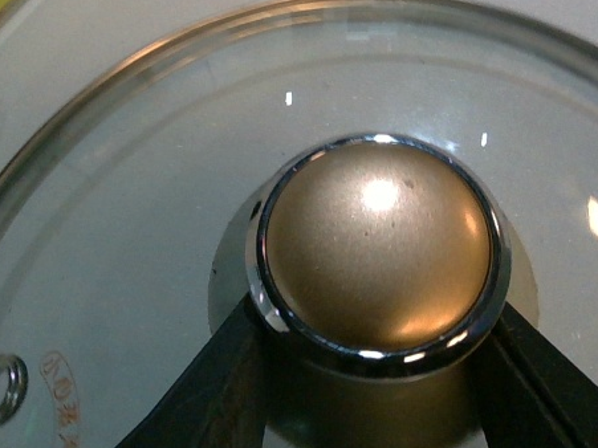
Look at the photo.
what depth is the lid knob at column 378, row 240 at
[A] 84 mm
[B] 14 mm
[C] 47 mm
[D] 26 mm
[A]

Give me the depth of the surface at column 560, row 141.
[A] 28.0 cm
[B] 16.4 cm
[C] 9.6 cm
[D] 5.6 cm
[B]

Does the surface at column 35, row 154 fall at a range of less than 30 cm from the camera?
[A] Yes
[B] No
[A]

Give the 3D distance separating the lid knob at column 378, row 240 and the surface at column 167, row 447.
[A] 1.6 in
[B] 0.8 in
[A]

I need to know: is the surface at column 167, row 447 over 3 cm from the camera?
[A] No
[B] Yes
[B]

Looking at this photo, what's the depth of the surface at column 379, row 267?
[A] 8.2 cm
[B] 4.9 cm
[A]

